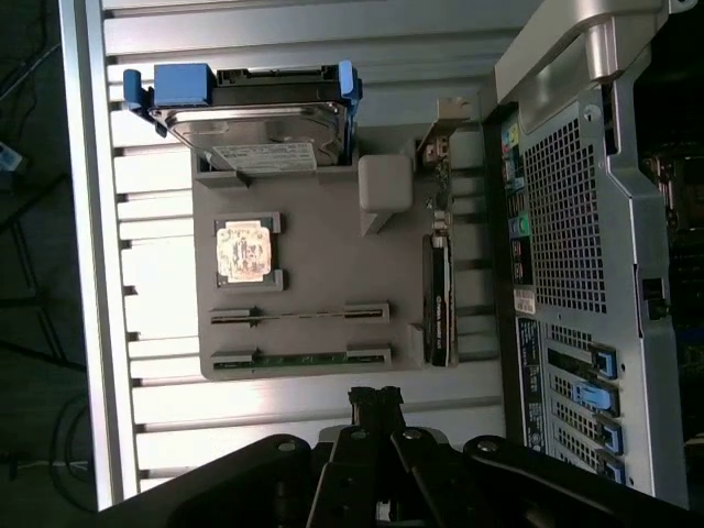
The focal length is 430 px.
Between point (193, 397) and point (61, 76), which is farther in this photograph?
point (61, 76)

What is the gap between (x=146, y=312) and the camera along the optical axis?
14.59 inches

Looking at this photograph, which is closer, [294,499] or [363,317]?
[294,499]

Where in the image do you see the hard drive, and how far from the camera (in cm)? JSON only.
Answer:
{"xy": [259, 121], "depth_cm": 22.7}

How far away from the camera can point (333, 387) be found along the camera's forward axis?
1.215 feet

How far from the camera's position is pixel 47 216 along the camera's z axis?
1143mm

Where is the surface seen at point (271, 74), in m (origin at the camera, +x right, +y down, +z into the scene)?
(-0.040, -0.098, 0.216)

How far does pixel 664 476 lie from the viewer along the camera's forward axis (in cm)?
20.5

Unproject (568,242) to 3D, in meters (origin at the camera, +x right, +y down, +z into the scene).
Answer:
(0.133, -0.017, 0.265)

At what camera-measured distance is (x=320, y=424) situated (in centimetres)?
37.1

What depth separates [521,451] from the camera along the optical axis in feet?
0.321

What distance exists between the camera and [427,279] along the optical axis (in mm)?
311

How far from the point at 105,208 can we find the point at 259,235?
0.464 ft

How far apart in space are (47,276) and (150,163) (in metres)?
1.004

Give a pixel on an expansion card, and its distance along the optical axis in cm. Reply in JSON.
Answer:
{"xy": [438, 298], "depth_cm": 29.1}

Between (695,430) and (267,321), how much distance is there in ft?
1.173

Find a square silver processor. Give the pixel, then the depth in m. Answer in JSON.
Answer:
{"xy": [244, 252], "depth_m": 0.348}

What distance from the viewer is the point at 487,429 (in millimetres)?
372

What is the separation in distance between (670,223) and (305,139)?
0.308m

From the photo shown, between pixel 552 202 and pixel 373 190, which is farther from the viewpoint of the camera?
pixel 552 202
